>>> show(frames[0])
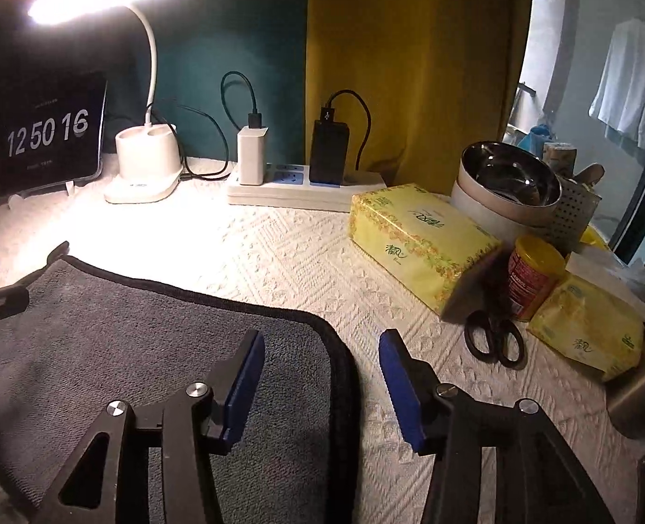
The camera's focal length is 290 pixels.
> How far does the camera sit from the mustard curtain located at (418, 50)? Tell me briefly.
Maybe 237 millimetres.
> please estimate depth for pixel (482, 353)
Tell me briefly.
Around 189 millimetres.
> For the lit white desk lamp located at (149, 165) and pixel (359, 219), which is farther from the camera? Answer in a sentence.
My answer is the lit white desk lamp located at (149, 165).
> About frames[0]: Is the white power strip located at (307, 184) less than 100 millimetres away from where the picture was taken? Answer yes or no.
No.
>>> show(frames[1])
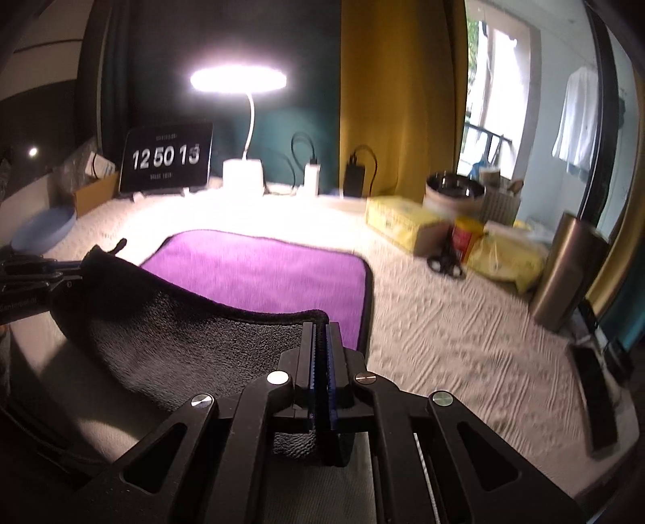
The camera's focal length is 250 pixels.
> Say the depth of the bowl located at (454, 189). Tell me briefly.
Estimated at 415 millimetres.
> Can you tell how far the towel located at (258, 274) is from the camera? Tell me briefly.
About 288 millimetres.
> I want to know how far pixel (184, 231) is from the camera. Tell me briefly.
Estimated at 359 millimetres.
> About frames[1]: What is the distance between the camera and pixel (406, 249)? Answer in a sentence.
The camera is 371 millimetres from pixel (406, 249).
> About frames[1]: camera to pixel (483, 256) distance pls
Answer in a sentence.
It's 315 millimetres away.
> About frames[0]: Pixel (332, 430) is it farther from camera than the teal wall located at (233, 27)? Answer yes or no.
No.
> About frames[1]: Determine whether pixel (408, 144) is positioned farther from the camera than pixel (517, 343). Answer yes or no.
Yes.
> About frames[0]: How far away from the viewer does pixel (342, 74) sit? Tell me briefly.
Depth: 293 millimetres.
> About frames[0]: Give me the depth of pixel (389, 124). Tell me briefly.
About 318 millimetres from the camera.
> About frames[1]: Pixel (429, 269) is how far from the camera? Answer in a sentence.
It's 335 millimetres away.
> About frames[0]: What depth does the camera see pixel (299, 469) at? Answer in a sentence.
I'd say 114 millimetres.
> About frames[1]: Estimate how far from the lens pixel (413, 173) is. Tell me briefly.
Somewhere near 473 millimetres.
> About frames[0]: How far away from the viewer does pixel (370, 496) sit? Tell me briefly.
Roughly 111 millimetres from the viewpoint.
